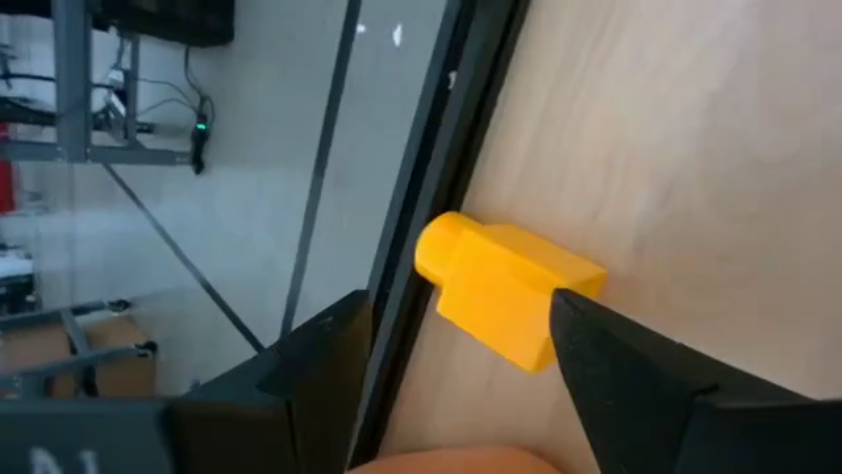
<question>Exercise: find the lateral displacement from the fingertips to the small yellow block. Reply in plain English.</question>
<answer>The horizontal offset in the image from the tool tip to the small yellow block is 11 millimetres to the right.</answer>
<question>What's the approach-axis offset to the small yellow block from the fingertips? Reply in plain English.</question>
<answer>The forward distance from the fingertips along the tool axis to the small yellow block is 18 millimetres.</answer>
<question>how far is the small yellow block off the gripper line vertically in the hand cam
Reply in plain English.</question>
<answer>From the hand camera's perspective, the small yellow block is offset from the gripper centerline by 5 millimetres up.</answer>
